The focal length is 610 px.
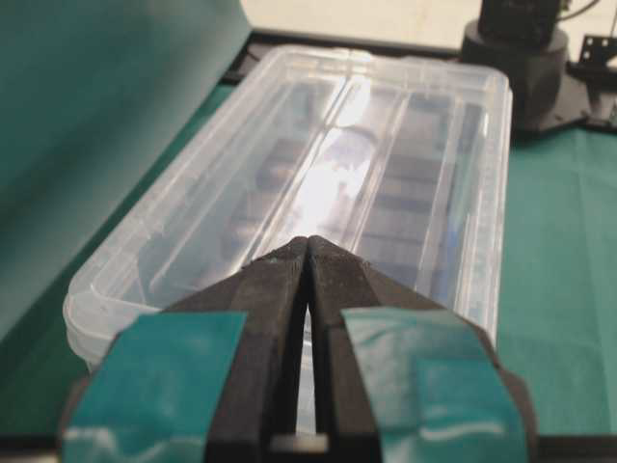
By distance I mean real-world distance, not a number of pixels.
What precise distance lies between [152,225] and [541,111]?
54.3 centimetres

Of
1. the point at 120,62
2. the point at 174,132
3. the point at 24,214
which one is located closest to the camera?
the point at 24,214

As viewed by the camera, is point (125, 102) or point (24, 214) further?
point (125, 102)

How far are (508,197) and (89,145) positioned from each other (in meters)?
0.419

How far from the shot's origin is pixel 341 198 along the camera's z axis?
47.6 cm

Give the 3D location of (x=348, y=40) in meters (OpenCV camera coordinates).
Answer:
(0.068, -0.251, 0.827)

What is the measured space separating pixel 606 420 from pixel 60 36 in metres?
0.506

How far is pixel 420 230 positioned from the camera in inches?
17.78

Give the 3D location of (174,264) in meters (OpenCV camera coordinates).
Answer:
(-0.073, 0.022, 0.360)

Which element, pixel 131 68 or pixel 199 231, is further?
pixel 131 68

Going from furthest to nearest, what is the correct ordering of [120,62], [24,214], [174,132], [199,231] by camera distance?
[174,132] → [120,62] → [24,214] → [199,231]

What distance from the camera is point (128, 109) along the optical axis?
1.962 feet

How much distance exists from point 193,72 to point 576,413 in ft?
1.700

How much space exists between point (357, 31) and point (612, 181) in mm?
525

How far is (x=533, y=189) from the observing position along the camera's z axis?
2.136ft

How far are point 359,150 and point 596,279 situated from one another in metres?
0.241

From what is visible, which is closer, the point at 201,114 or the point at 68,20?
the point at 68,20

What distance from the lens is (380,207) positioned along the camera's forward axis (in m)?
0.470

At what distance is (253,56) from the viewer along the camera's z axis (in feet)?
2.676

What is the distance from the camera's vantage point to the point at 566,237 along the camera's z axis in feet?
1.919

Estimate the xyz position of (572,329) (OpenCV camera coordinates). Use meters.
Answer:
(0.221, 0.082, 0.492)

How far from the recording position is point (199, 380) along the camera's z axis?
0.072m

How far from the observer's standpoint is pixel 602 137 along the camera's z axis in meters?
0.735
